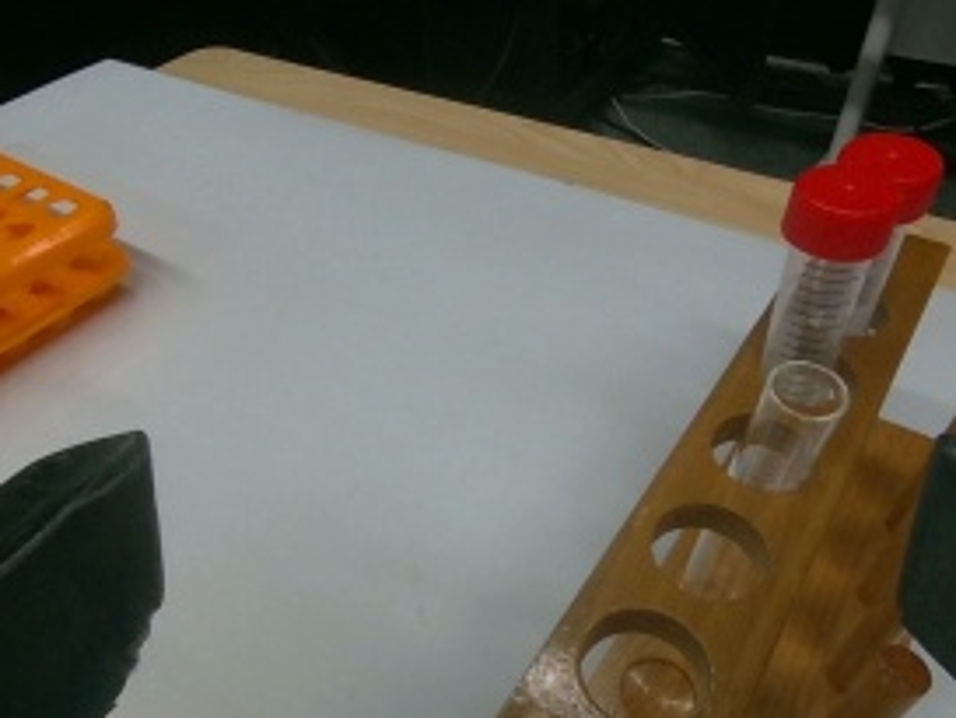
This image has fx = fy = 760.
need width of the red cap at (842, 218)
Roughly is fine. About 2 centimetres.
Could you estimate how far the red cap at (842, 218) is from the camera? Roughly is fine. About 15 centimetres.
